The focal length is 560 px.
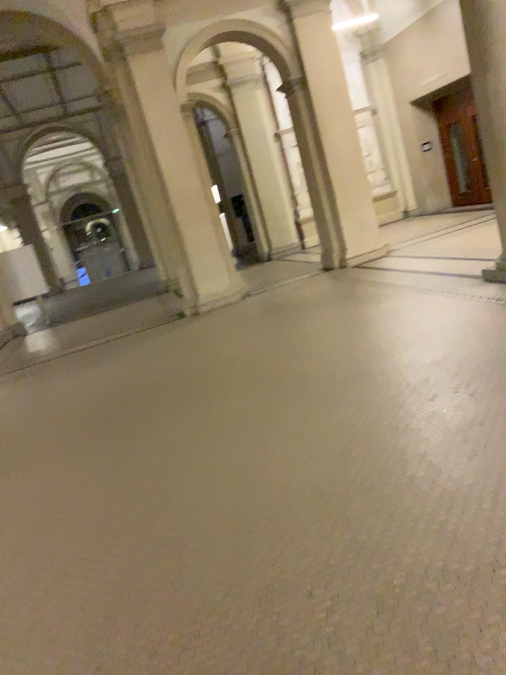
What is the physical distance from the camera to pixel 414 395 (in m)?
3.61

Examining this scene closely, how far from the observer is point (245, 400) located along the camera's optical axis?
435 cm

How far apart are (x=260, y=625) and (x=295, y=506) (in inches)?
29.6

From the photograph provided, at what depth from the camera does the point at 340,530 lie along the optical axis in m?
2.41

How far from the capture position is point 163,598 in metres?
2.30

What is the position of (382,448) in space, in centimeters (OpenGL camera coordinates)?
(70, -64, -303)

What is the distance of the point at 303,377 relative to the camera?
4.53 metres

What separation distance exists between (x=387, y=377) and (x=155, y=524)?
1.98 metres

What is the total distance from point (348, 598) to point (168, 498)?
1.39 m

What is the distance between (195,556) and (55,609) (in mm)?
633

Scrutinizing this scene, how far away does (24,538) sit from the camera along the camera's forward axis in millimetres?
3174

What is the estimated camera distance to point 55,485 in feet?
12.4

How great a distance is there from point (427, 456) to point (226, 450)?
1.27 m

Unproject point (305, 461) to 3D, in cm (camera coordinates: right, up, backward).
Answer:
(30, -73, -312)

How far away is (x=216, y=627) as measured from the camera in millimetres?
2041

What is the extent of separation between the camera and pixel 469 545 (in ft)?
6.89

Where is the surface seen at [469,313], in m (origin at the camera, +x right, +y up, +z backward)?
(1.89, 0.14, -4.89)
